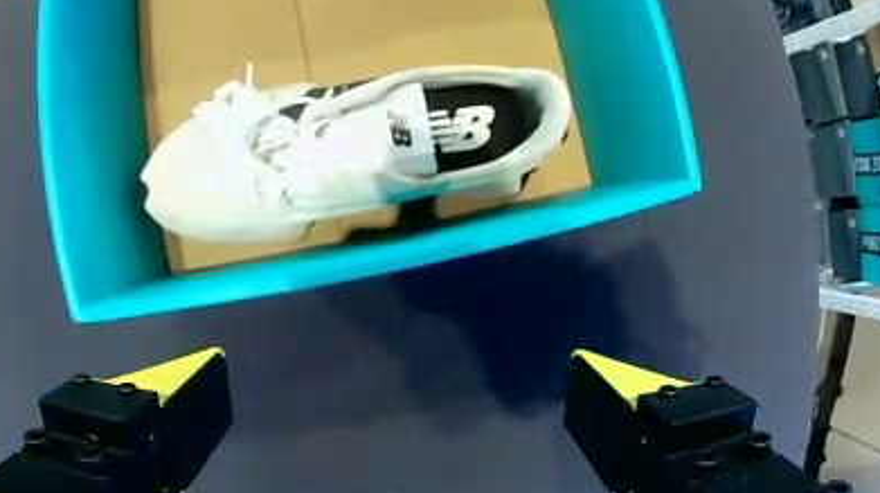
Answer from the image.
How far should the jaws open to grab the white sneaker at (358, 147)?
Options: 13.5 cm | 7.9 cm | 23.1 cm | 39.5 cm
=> 7.9 cm
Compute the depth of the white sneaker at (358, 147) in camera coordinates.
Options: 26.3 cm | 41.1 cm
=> 26.3 cm
